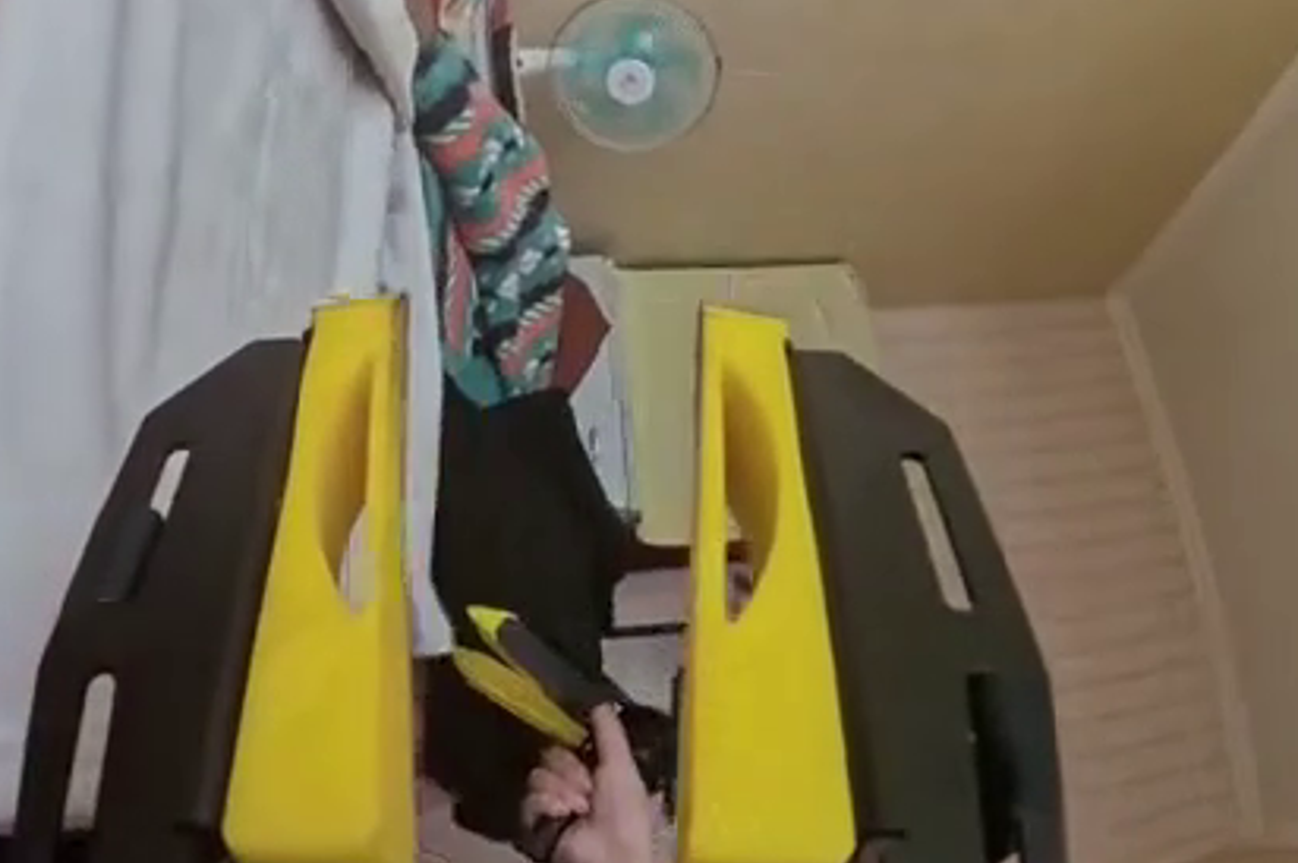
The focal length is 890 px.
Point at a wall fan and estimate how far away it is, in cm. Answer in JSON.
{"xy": [625, 70], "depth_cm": 209.8}
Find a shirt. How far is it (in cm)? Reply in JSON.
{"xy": [143, 111], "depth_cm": 32.0}
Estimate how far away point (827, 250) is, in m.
3.378
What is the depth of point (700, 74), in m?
2.076
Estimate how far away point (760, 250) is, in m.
3.361
